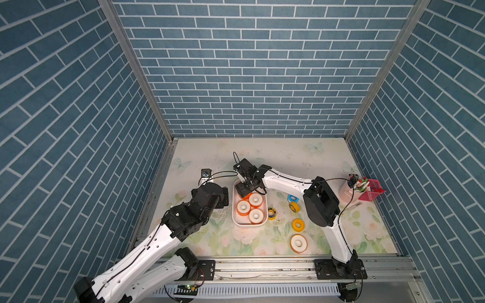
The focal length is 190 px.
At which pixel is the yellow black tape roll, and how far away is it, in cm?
(271, 212), 90.8 cm
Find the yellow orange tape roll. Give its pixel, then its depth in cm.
(297, 225), 87.4 cm
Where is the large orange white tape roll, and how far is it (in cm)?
(243, 207), 91.9 cm
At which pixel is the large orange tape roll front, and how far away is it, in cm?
(298, 244), 82.0 cm
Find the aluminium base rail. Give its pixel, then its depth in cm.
(252, 270), 76.8 cm
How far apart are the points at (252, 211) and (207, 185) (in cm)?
41.1
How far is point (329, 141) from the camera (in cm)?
123.7
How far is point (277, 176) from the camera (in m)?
0.649
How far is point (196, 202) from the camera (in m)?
0.533
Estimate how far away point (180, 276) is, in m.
0.623
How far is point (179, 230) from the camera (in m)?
0.470
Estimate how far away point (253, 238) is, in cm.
83.6
